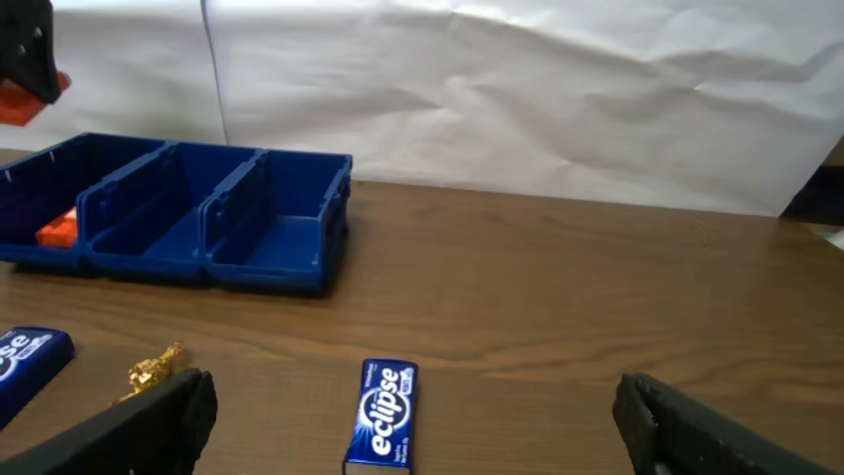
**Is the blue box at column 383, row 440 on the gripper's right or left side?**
left

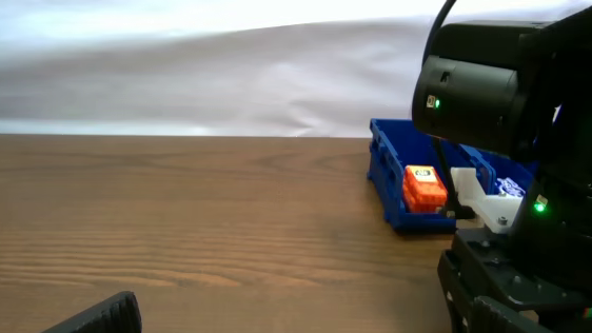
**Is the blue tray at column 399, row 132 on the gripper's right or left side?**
right

